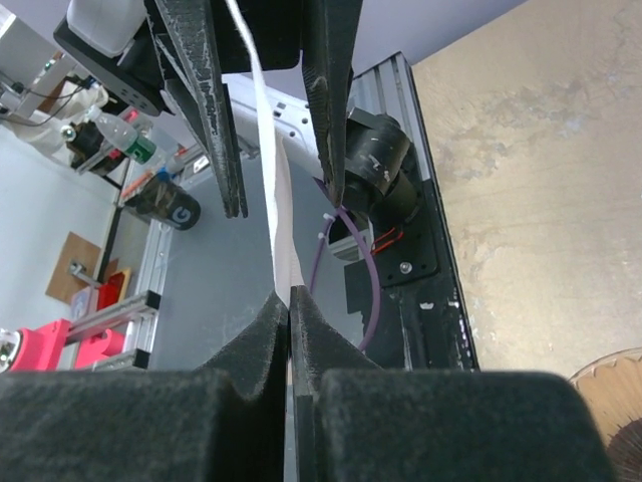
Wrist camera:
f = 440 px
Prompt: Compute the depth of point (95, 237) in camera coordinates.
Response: 2747 millimeters.

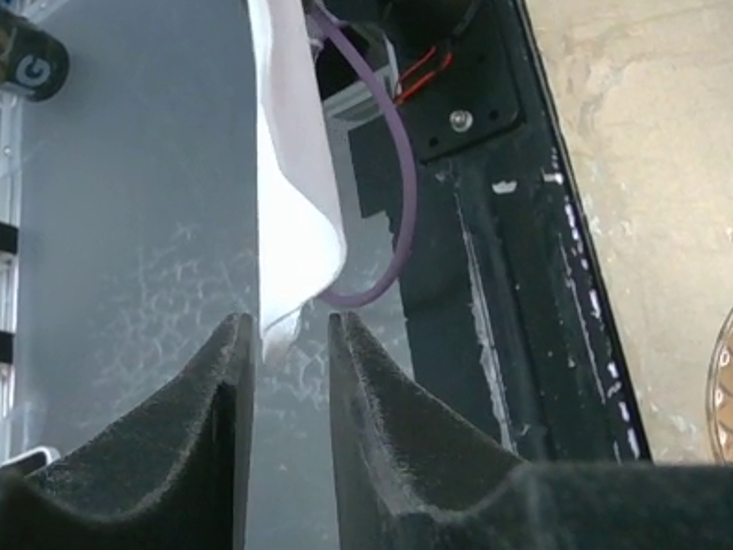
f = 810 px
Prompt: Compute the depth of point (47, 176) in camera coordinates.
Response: 741 millimeters.

